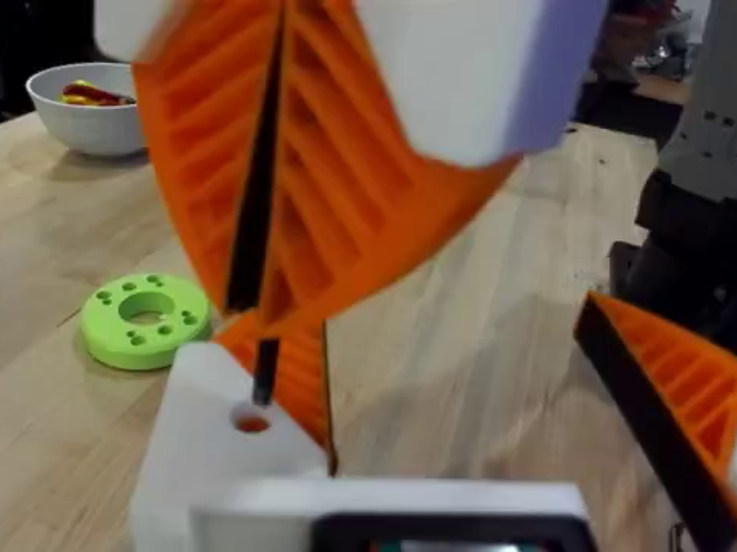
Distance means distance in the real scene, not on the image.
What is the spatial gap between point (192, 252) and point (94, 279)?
1.133 ft

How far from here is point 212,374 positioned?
13.7 centimetres

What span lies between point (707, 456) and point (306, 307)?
0.107 meters

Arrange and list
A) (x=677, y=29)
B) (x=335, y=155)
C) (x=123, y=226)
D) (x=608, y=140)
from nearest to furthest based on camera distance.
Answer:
(x=335, y=155)
(x=123, y=226)
(x=608, y=140)
(x=677, y=29)

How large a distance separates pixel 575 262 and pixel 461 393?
23.5cm

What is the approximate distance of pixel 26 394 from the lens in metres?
0.333

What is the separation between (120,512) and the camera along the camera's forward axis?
0.283 metres

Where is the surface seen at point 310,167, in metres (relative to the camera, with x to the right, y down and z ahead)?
(-0.012, -0.022, 0.113)

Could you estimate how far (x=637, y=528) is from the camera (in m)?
0.330

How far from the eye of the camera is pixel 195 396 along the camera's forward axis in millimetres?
122

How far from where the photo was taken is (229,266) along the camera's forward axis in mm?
131

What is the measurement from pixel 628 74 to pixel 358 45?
158.5 centimetres

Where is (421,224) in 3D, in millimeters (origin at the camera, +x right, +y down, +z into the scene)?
(9, -9, 102)

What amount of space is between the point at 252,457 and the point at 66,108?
52.6 centimetres

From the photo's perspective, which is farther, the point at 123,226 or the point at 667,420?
the point at 123,226

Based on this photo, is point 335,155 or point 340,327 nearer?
point 335,155

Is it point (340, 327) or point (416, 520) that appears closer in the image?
point (416, 520)

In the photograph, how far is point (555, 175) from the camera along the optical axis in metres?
0.734

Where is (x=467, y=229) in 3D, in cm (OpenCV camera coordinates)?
(10.1, -4.8, 58.5)

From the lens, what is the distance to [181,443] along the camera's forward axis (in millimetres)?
116

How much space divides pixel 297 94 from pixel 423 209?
0.119 ft

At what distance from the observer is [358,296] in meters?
0.115

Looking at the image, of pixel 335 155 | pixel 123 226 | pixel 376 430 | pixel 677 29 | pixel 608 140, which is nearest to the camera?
pixel 335 155
